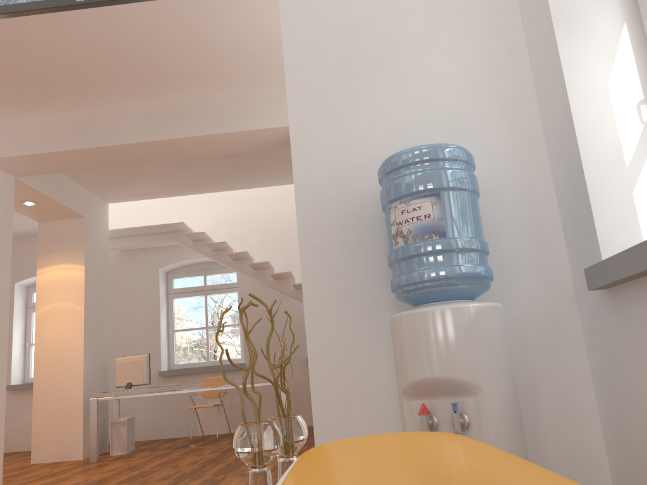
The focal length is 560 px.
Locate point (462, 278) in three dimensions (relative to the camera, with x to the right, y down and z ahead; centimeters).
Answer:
(48, 12, 192)

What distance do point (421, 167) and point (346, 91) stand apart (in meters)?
0.74

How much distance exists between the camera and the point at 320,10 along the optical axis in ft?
8.79

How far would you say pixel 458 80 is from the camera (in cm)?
255

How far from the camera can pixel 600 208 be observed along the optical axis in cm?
207

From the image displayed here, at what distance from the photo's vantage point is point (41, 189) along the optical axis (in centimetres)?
631

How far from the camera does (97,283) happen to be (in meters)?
7.48

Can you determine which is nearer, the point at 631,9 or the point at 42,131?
the point at 631,9

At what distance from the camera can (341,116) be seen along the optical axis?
2.55 meters

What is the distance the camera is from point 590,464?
2.15m

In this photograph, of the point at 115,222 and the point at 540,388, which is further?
the point at 115,222

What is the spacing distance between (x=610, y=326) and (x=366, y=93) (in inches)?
55.4

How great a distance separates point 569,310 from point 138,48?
381cm

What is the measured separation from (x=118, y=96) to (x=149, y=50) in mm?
836

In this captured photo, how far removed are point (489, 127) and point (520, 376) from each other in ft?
3.53

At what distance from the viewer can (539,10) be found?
2.37 meters

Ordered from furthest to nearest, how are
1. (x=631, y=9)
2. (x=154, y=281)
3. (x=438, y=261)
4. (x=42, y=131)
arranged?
(x=154, y=281), (x=42, y=131), (x=631, y=9), (x=438, y=261)

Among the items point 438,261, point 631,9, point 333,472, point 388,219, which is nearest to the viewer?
point 333,472

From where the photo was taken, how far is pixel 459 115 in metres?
2.51

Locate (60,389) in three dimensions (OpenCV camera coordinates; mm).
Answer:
(-3195, 1796, 6819)

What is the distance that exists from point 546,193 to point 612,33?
0.67 metres

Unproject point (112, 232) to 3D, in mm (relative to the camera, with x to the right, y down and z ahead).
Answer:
(-3080, -143, 8189)

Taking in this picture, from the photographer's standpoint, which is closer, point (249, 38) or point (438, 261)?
point (438, 261)
